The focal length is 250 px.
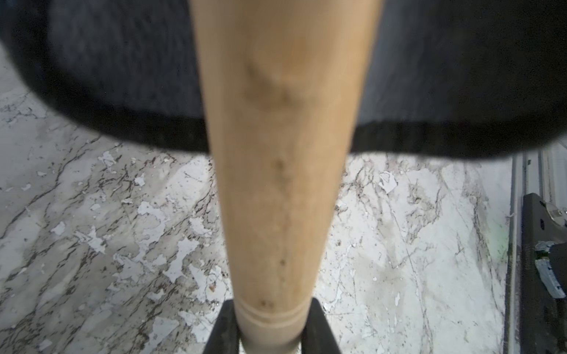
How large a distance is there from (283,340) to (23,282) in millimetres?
145

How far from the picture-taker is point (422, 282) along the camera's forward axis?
0.748 feet

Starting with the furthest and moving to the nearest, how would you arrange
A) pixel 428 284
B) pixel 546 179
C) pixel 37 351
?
pixel 546 179 > pixel 428 284 > pixel 37 351

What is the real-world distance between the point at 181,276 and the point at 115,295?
0.118 ft

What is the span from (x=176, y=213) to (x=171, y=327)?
0.06 metres

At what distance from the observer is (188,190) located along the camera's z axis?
17.3 cm

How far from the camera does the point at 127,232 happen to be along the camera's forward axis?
0.15 metres

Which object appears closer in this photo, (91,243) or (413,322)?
(91,243)

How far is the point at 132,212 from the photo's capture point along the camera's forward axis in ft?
0.50

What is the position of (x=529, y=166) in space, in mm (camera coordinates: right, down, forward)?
(356, -16, 394)

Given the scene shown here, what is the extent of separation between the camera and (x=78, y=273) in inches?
5.11

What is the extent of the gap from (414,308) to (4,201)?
291 millimetres

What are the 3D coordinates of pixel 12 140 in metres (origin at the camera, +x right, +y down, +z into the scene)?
(-0.168, -0.021, 0.138)

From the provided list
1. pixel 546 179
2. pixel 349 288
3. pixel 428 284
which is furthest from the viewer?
pixel 546 179

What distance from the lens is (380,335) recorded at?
0.19 metres

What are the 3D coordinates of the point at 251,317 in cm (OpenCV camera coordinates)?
(-0.9, 3.4, 6.5)

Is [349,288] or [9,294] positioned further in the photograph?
[349,288]

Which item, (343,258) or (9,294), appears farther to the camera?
(343,258)

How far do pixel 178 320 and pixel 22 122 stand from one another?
0.506ft

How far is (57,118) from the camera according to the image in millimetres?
153

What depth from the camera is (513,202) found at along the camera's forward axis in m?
0.34

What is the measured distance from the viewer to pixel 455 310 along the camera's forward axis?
232mm

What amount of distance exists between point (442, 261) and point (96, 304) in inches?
10.91
